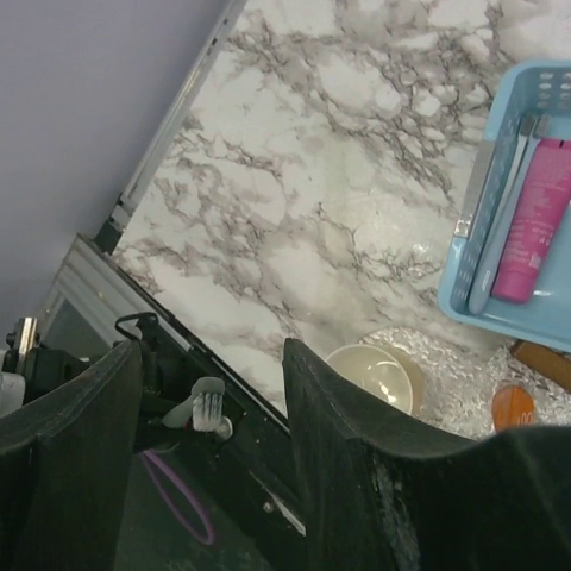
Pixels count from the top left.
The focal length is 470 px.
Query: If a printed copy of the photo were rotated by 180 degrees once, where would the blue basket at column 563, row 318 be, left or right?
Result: left
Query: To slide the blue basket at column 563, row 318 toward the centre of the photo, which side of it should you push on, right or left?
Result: right
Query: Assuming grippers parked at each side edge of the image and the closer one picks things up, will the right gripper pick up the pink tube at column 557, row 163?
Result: yes
